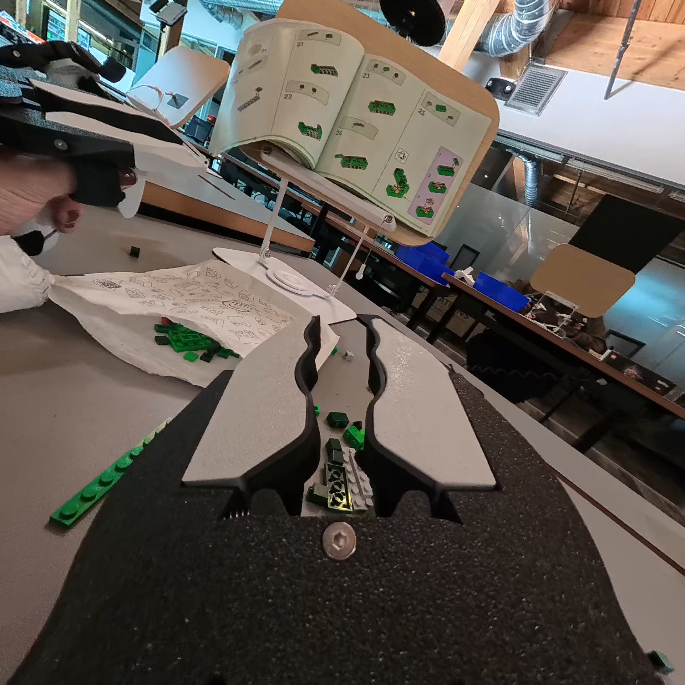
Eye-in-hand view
Comparing the long green plate located at (x=100, y=482) with the booklet located at (x=352, y=118), the object at greater depth is the booklet.
Of point (x=567, y=147) and point (x=122, y=22), the camera is closer to point (x=567, y=147).
Of point (x=604, y=410) and point (x=69, y=364), the more remote from the camera is point (x=604, y=410).
Seen from the camera, point (x=84, y=284) lies at a depth of 20.5 centimeters.
Along the viewing axis, point (x=586, y=184) lies beyond point (x=28, y=55) by 288.8 centimeters.
